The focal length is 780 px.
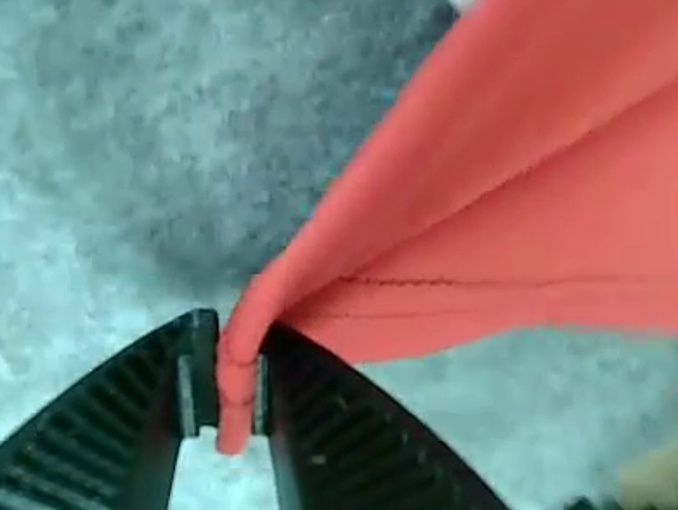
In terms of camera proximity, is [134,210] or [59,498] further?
[134,210]

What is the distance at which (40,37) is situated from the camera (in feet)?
0.316

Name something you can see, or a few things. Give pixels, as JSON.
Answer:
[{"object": "red shirt", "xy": [599, 176]}]

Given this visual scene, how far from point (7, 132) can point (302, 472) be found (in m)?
0.059

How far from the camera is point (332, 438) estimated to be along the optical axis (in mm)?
98

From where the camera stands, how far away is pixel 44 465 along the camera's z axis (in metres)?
0.090

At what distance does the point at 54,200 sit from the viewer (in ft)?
0.367

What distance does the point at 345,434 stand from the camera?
9.8cm

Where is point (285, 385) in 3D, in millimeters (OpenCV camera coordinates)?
(-7, 18, 109)

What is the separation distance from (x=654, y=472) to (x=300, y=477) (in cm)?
15.6

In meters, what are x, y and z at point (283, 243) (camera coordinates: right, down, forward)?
(-0.009, -0.002, 0.130)

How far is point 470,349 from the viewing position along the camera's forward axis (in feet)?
0.535

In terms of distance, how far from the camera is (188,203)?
4.69 inches

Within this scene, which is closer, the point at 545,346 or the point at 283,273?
the point at 283,273

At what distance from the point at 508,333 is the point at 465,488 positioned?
77 millimetres

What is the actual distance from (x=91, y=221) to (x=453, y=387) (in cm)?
8.8

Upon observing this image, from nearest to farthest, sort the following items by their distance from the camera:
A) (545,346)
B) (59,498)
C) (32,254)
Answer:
(59,498)
(32,254)
(545,346)

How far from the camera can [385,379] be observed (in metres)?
0.160
